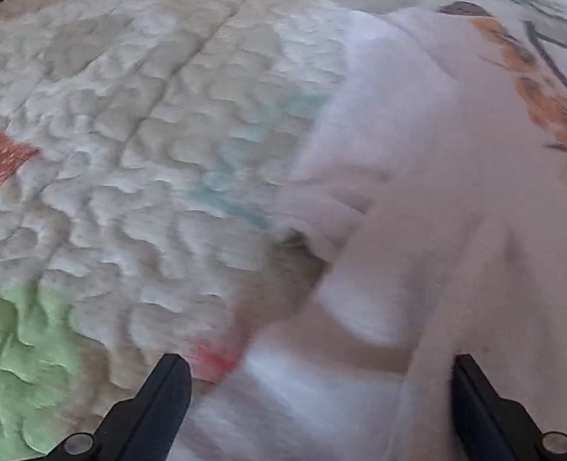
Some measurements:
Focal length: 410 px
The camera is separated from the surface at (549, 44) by 266mm.
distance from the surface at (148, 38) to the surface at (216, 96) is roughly 69mm
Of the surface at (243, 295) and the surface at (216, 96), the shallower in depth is the surface at (243, 295).
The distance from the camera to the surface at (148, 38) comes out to 224mm.
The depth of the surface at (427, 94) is 205mm.
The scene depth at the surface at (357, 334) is 127mm.
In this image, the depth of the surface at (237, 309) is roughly 149mm.
